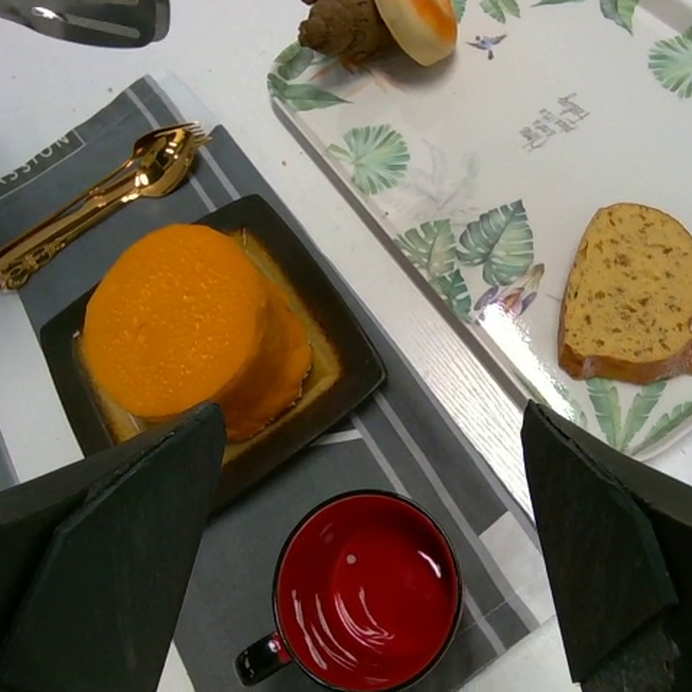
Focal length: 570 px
how far left-right is the bread near (x=634, y=288) relative to the hand Answer: 15.3 centimetres right.
Is the plate near (x=348, y=373) within a radius of 10 centimetres around the gripper fingertips? Answer: Nope.
Tell me how far into the scene the bread near (x=634, y=288) sits, measured from the camera. Answer: About 35.0 centimetres.
